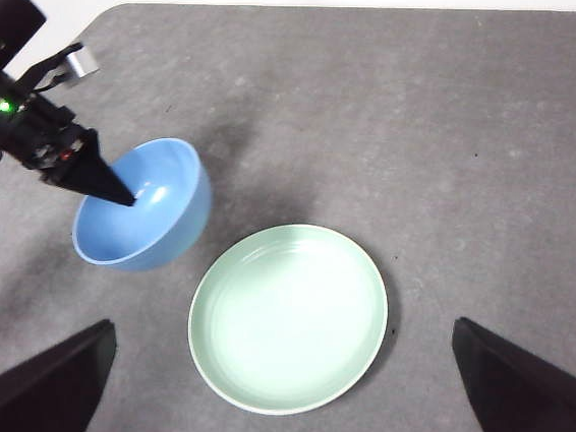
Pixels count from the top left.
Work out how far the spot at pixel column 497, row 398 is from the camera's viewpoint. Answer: The spot at pixel column 497, row 398 sits about 4.0in away.
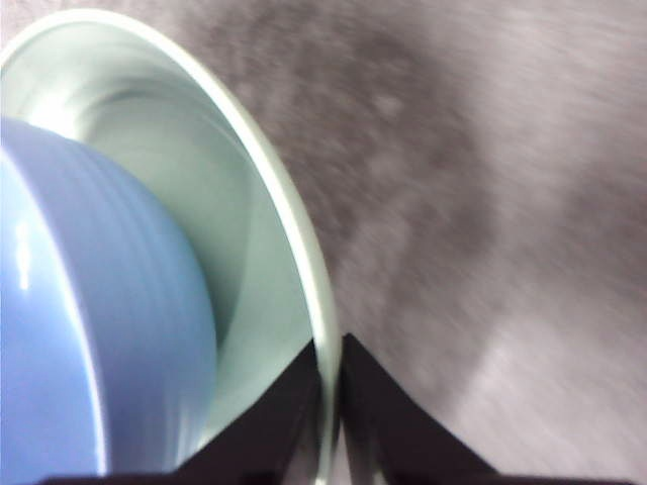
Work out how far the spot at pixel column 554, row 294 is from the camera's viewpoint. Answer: The spot at pixel column 554, row 294 sits about 5.1in away.
